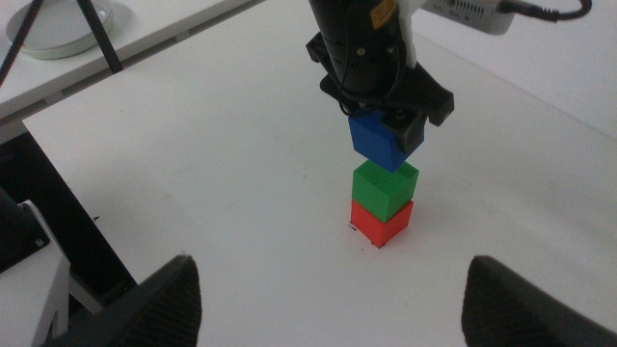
- fingertip-to-small matte red cube at 380,231 lateral offset: 7.2 centimetres to the right
- TCP lateral offset to the small matte green cube at 382,191: 6.6 centimetres to the right
- the small matte green cube at 382,191 ahead of fingertips along the gripper's pointing direction: 30.4 centimetres
- the small matte red cube at 380,231 ahead of fingertips along the gripper's pointing direction: 33.6 centimetres
